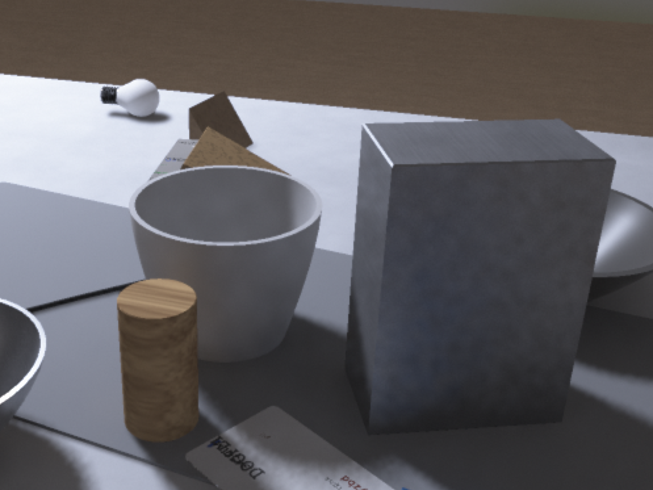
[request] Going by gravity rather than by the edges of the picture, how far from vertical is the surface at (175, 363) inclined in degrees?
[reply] 0 deg
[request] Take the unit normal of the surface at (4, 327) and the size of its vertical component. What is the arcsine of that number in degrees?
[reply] 26 deg
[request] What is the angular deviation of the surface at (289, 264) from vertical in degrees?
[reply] 9 deg
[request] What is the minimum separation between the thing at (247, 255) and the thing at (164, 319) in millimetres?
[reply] 17 millimetres
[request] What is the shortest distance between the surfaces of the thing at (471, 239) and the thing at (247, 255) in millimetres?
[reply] 23 millimetres
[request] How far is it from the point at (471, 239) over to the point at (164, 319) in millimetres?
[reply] 130 millimetres
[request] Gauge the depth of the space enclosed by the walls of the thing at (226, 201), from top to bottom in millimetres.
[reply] 73 millimetres
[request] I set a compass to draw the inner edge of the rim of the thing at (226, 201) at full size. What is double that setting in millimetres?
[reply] 92 millimetres
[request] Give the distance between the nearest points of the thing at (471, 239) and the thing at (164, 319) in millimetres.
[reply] 75 millimetres
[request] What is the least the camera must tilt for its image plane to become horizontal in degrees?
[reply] 63 deg
